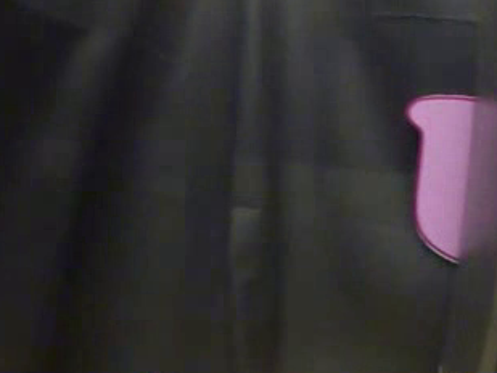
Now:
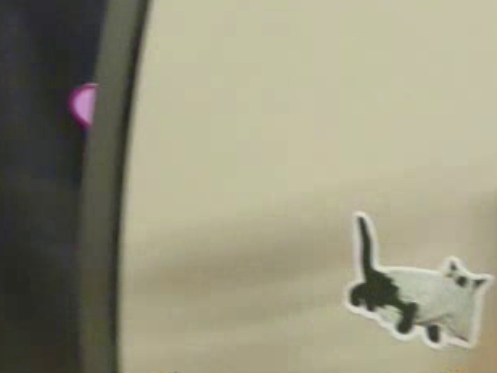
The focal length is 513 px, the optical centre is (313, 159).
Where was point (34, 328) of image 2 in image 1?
[355, 297]
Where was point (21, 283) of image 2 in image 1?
[351, 257]
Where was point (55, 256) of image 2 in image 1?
[385, 233]
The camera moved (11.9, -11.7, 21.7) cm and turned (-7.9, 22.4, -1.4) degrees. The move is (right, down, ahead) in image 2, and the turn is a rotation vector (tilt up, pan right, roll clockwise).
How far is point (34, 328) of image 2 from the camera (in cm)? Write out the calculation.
Match in image 1: (355, 297)
Lens distortion: too large to triangulate
Depth: about 58.5 cm
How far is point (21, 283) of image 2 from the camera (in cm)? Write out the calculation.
Match in image 1: (351, 257)
Lens distortion: too large to triangulate
Depth: about 57.3 cm
